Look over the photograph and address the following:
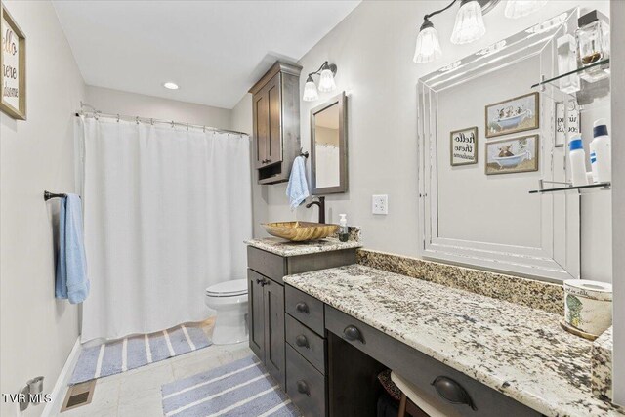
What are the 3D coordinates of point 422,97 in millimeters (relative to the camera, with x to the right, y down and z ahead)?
(535, -542, 1306)

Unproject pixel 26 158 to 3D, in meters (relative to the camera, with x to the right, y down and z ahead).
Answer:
(-1.31, -0.23, 1.23)

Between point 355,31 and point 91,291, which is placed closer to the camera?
point 355,31

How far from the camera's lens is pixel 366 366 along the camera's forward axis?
1.22 metres

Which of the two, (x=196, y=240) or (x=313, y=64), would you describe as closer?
(x=313, y=64)

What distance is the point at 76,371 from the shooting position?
186 centimetres

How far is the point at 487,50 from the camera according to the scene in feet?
3.47

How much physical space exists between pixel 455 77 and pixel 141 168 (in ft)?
8.14

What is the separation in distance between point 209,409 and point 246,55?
2448mm

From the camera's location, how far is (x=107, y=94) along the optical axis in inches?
108

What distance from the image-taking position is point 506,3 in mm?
1007

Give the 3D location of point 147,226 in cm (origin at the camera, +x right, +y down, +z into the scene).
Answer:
(-148, 16, 241)

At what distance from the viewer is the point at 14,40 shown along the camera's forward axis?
3.69 ft

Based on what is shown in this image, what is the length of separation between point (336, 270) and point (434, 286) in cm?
52

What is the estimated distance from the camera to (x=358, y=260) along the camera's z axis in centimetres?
166

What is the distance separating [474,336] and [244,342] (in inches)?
76.8

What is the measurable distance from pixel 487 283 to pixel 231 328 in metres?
1.93

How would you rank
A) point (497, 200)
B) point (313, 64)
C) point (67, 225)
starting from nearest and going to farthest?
point (497, 200), point (67, 225), point (313, 64)

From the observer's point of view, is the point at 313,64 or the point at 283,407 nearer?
the point at 283,407

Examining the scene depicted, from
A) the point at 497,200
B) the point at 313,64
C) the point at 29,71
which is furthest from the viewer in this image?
the point at 313,64

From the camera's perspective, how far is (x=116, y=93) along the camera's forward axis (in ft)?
9.12

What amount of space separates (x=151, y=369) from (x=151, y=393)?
29 cm

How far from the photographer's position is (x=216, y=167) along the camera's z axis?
2.76 meters
